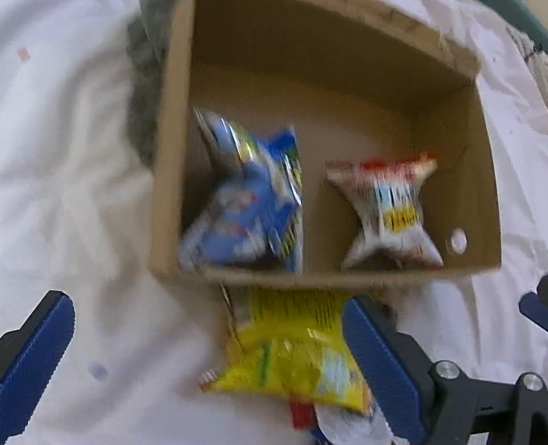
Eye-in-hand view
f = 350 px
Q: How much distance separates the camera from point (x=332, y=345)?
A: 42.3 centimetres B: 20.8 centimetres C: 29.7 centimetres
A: B
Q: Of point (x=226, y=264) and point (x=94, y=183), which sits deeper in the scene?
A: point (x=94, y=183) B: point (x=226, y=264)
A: A
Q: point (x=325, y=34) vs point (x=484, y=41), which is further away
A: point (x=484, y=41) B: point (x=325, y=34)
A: A
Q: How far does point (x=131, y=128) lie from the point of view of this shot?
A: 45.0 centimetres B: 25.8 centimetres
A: B
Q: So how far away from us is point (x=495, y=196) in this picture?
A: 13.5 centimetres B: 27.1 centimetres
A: B
